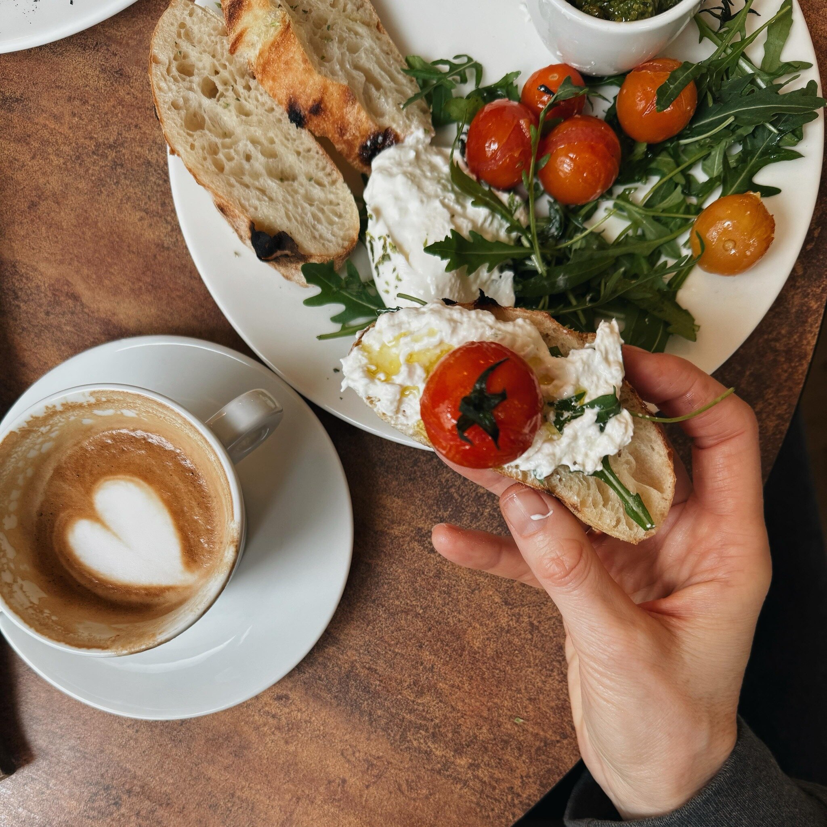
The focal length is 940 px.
closer to viewer the roasted red cherry tomato at pixel (482, 406) vs the yellow cherry tomato at pixel (733, 233): The roasted red cherry tomato.
closer to viewer the creamy white cheese on bread at pixel (446, 329) vs the latte art heart: The creamy white cheese on bread.
closer to viewer the slice of bread held in hand at pixel (579, 485) vs the surface at (296, 187): The slice of bread held in hand at pixel (579, 485).
spatial distance the roasted red cherry tomato at pixel (482, 406) to the yellow cherry tomato at pixel (733, 233): 123mm.
the surface at (638, 364) z distance from camera: 299mm.
